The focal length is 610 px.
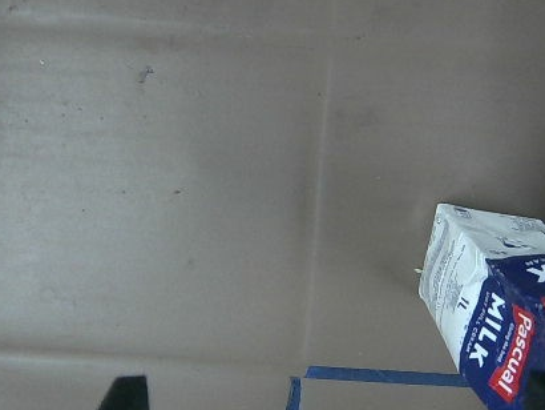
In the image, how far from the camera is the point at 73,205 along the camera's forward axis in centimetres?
43.2

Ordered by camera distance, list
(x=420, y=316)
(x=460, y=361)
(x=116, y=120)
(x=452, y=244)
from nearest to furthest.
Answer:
1. (x=460, y=361)
2. (x=452, y=244)
3. (x=116, y=120)
4. (x=420, y=316)

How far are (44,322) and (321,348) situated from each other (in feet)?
0.658

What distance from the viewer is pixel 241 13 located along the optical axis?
0.396 m

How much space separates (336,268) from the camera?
1.444ft

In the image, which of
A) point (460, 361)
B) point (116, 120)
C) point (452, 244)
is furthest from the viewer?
point (116, 120)

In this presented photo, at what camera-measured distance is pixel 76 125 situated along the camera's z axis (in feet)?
1.369

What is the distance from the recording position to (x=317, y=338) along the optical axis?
0.454 metres

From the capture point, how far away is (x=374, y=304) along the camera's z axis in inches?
17.59

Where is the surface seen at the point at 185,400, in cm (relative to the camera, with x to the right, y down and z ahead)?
(-6.4, 14.4, 46.9)

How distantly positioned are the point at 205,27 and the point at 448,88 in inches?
6.59

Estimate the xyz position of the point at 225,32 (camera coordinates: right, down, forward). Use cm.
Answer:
(-3.1, -11.3, 39.9)

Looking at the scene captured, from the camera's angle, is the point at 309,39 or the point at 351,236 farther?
the point at 351,236

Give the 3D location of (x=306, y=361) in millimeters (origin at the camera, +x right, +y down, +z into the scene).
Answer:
(25, 114, 459)

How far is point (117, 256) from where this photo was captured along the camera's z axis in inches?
17.35

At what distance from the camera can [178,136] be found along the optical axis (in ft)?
1.370

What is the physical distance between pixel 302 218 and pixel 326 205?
19mm

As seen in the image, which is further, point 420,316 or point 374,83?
point 420,316

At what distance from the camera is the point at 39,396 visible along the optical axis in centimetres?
47.0

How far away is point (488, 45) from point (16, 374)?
408 mm

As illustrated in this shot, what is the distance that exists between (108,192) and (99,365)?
13.1 centimetres

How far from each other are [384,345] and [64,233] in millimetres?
243
